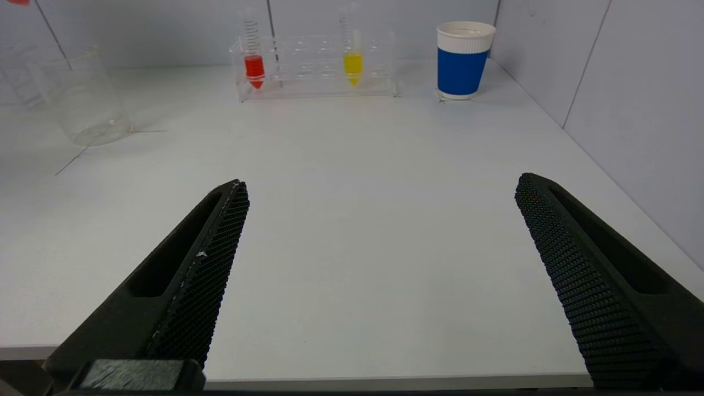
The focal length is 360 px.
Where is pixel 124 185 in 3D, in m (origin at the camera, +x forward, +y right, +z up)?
(0.375, -0.243, 0.018)

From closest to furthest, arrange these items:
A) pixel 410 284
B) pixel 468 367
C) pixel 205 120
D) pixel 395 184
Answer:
pixel 468 367, pixel 410 284, pixel 395 184, pixel 205 120

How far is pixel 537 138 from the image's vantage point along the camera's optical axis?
42.5 cm

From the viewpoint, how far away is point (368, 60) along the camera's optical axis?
0.57 m

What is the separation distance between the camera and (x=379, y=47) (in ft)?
2.01

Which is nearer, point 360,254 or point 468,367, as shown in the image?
point 468,367

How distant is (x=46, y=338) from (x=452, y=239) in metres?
0.30

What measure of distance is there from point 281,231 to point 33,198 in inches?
10.59

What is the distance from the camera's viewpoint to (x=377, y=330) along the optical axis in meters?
0.23

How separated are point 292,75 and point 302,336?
0.44 m

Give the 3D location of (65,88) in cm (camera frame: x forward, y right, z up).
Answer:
(39.7, -32.3, 12.8)

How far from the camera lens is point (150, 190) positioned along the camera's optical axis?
36.6 centimetres

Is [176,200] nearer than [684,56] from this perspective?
No

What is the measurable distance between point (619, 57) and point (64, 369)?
0.45 m

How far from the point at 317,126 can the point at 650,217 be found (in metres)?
0.36

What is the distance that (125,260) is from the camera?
291 mm

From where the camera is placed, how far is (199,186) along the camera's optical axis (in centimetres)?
36.9

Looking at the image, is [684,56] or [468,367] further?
[684,56]

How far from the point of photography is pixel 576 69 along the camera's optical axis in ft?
1.34

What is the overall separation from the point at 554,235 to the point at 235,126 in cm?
44.7

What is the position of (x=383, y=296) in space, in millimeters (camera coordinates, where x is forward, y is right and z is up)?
(256, 21, -67)

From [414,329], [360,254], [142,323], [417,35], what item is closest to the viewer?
[142,323]

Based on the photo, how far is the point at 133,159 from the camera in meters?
0.42
